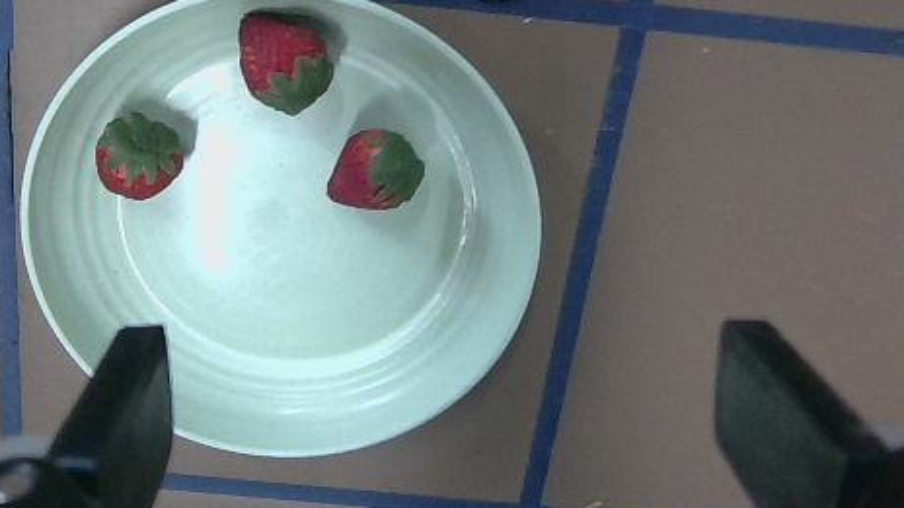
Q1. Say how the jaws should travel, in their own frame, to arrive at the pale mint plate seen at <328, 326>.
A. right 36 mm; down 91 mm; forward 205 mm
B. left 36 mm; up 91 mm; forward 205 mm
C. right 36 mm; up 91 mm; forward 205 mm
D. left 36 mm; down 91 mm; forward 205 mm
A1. D

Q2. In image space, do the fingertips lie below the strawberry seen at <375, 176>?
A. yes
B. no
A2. A

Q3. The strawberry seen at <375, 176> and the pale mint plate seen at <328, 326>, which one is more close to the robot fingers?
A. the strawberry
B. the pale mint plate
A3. A

